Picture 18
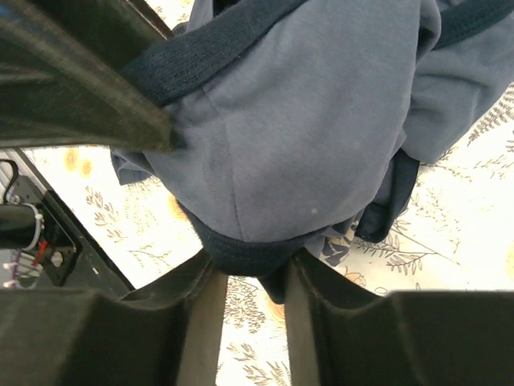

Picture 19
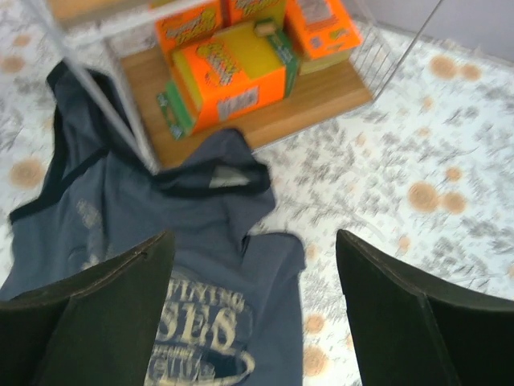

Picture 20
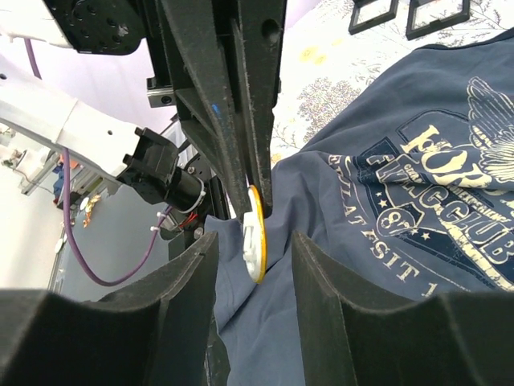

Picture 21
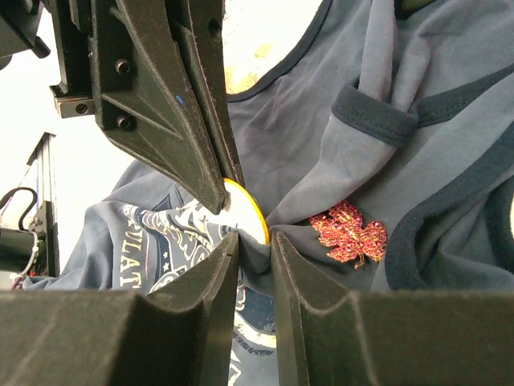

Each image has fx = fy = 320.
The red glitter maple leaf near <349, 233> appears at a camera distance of 15.1 cm.
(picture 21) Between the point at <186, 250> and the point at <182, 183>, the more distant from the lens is the point at <186, 250>.
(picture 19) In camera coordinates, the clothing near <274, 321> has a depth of 33.9 cm.
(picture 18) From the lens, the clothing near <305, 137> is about 9.2 cm away.
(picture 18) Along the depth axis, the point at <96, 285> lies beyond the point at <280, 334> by 12.7 cm.
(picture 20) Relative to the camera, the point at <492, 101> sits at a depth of 29.3 cm.
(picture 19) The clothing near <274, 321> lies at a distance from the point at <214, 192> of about 15.6 cm.
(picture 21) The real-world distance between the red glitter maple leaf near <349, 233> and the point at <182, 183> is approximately 8.3 cm.
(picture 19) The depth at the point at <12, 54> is 42.1 cm.
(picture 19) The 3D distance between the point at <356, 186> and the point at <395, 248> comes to 8.8 cm.
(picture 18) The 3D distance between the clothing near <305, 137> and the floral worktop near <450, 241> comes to 16.9 cm.
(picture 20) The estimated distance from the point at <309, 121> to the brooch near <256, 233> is 36.1 cm.
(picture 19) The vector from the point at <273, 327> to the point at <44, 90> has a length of 41.5 cm.
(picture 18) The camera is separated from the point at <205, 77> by 9.4 cm.
